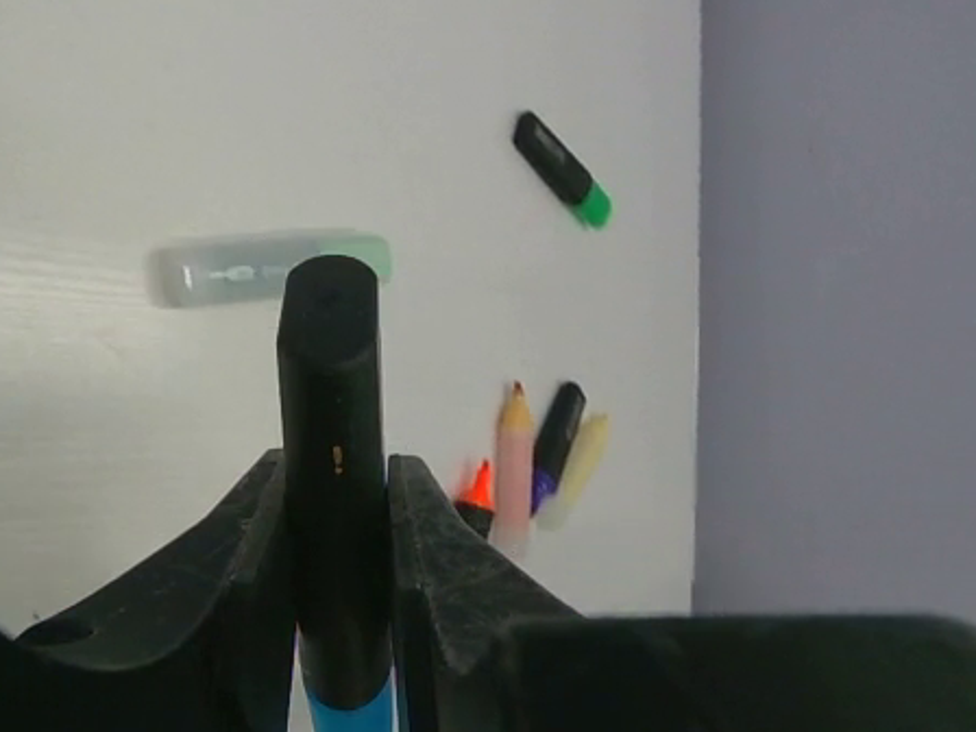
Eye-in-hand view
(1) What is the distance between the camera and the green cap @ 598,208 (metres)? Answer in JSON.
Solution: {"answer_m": 0.567}
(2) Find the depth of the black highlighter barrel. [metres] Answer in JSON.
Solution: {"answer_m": 0.100}
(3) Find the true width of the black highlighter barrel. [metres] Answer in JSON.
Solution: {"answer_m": 0.013}
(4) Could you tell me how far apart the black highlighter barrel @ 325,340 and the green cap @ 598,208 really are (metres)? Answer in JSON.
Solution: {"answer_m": 0.503}
